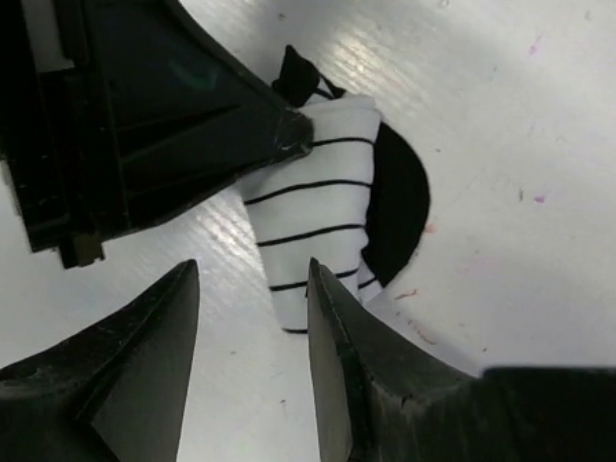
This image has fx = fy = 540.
The spot at 341,112 is at a depth of 0.192 metres.
The spot at 134,219 is at a depth of 0.151 metres.
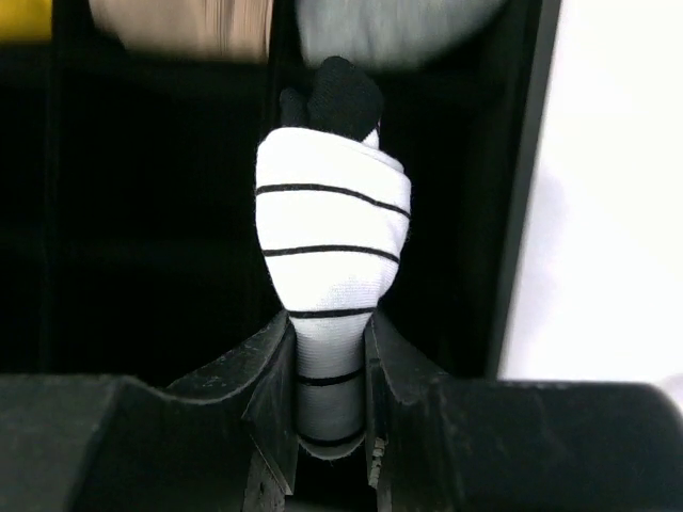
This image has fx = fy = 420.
The spot at 338,380 is at a depth of 0.115 metres.
The spot at 355,224 is at a depth of 0.108 metres.
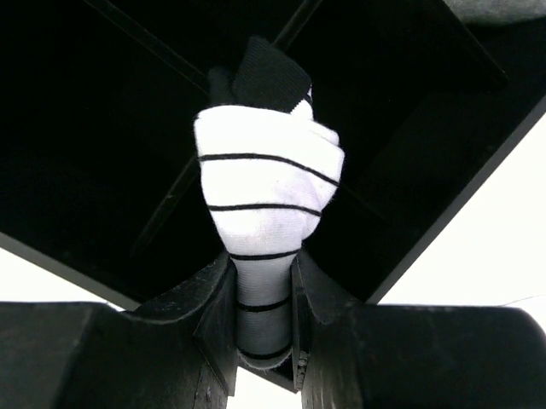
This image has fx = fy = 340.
The spot at 287,284 is at a depth of 0.091 metres.
The spot at 364,205 is at a depth of 0.148 metres.
